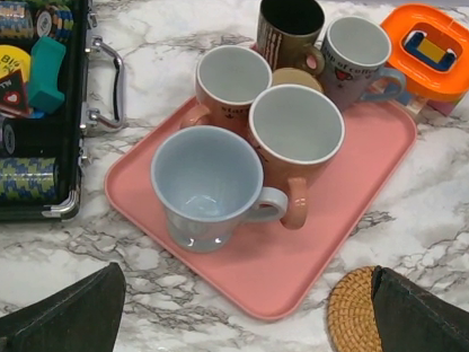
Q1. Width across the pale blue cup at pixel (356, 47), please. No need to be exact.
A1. 8cm

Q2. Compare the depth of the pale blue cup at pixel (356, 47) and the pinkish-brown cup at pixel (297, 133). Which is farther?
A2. the pale blue cup

